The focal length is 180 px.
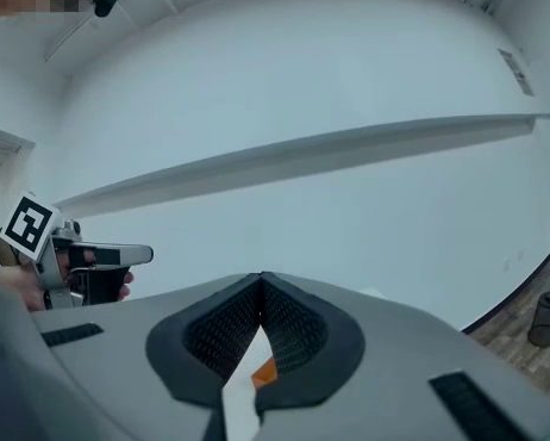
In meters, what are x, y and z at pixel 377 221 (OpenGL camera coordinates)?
(0.551, -0.018, -0.910)

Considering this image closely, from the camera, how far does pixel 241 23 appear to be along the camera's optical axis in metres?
0.772

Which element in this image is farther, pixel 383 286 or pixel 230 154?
pixel 383 286

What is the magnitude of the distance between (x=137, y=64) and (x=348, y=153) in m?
1.709

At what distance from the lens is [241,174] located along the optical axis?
955 mm

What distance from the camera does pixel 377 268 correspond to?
0.922 metres

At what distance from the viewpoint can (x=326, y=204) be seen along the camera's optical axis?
3.043 ft

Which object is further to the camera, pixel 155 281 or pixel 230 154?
pixel 155 281

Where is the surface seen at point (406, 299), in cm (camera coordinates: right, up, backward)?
(75.8, -48.7, -92.2)

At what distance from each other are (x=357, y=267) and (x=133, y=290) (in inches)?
56.03

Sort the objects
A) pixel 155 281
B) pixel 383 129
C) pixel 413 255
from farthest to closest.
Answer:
pixel 155 281
pixel 413 255
pixel 383 129

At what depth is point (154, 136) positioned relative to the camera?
84.2cm

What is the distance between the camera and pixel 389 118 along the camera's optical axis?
0.729 m

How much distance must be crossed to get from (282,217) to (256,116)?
0.538 m

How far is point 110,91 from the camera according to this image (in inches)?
34.63

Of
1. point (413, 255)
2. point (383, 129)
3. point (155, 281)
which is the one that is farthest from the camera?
point (155, 281)

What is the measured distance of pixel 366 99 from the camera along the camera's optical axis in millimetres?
738

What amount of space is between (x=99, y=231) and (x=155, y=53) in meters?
1.470

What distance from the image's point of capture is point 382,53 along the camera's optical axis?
71.0 cm

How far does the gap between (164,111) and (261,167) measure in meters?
0.690

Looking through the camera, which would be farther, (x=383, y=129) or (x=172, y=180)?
(x=172, y=180)

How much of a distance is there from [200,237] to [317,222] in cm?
64.9

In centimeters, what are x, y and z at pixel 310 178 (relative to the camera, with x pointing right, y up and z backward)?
(18.9, 22.0, -92.9)
